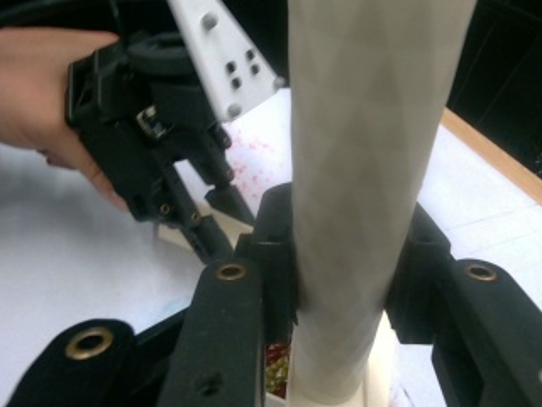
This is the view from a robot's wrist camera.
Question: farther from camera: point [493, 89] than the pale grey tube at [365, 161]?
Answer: Yep

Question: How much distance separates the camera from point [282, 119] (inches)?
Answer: 16.6 inches

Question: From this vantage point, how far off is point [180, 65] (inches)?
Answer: 6.3 inches

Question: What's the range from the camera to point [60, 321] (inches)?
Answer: 8.4 inches

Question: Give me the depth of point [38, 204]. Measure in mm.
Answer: 274 millimeters

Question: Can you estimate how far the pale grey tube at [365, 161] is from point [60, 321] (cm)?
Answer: 21.8 centimeters

